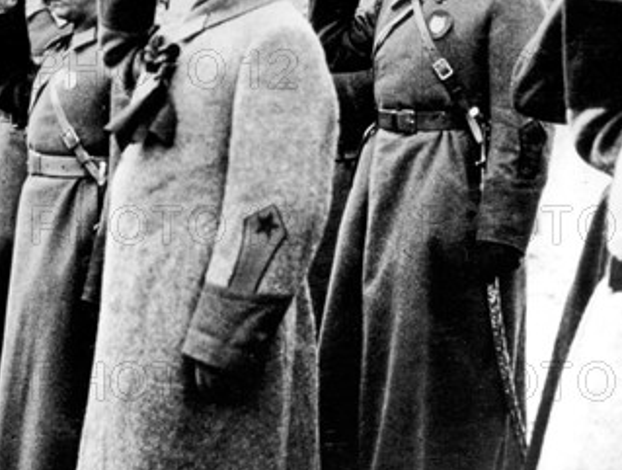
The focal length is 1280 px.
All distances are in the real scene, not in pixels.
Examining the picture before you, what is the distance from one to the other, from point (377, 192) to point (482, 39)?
24.7 inches

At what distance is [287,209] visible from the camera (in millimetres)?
3115

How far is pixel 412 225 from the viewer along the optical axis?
435cm

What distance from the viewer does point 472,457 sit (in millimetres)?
4309

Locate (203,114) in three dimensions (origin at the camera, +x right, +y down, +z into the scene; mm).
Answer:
(-271, -306, 3220)

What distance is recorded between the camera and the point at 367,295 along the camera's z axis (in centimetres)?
446

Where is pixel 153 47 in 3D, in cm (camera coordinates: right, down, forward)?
(-41, -49, 332)

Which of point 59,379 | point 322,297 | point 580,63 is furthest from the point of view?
point 322,297

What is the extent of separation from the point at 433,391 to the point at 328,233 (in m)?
1.41

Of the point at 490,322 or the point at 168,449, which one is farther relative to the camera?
the point at 490,322

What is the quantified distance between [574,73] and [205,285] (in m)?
1.00

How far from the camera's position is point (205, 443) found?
3.17m

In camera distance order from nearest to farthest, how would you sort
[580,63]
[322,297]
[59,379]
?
[580,63] < [59,379] < [322,297]

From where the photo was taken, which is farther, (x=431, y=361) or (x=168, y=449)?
(x=431, y=361)

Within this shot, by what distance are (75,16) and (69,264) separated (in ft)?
2.99

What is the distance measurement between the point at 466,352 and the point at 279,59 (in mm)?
1539

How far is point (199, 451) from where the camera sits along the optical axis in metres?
3.17

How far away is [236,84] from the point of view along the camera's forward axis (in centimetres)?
320

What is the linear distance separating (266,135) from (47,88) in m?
1.61

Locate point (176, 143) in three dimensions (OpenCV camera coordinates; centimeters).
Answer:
(-34, -23, 325)

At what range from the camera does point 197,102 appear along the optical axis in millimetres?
3230

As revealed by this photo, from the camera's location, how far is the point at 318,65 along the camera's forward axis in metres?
3.22
